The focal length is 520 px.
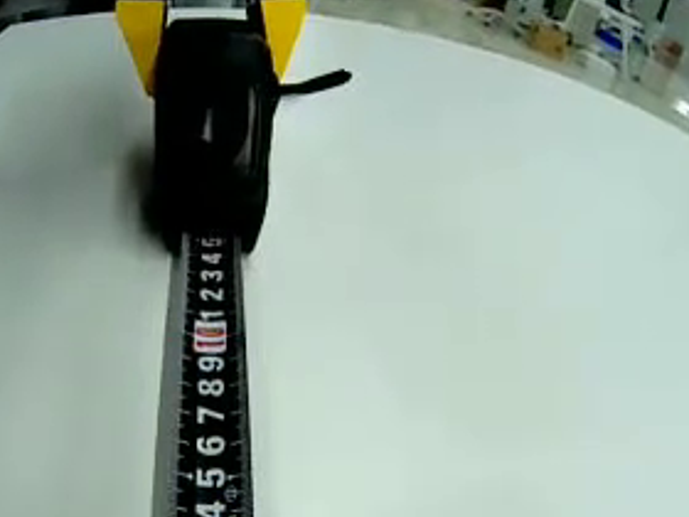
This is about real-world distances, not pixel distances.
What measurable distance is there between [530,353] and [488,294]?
0.03 m

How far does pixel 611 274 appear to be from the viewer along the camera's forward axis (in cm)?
27.5

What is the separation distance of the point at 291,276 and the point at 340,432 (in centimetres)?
7.0

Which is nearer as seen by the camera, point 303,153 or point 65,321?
point 65,321

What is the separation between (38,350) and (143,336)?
3.8 cm

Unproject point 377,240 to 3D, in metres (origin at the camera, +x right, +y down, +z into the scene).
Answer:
(0.015, -0.009, 0.237)

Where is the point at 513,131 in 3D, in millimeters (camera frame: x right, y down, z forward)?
(134, -103, 387)

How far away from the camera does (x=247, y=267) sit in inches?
8.08

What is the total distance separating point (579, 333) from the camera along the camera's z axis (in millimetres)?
228

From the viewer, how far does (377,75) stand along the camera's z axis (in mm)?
407

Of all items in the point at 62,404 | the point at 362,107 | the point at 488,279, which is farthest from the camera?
the point at 362,107

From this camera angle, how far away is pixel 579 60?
12.622 ft

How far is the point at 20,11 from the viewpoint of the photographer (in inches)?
31.19

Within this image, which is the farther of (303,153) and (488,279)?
(303,153)

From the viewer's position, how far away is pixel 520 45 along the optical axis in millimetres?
3742

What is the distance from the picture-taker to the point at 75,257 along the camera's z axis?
19.1 centimetres

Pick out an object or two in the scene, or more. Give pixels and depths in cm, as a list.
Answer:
- blade (207,459): 12.9 cm
- case (207,136): 18.2 cm

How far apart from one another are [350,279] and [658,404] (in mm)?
159
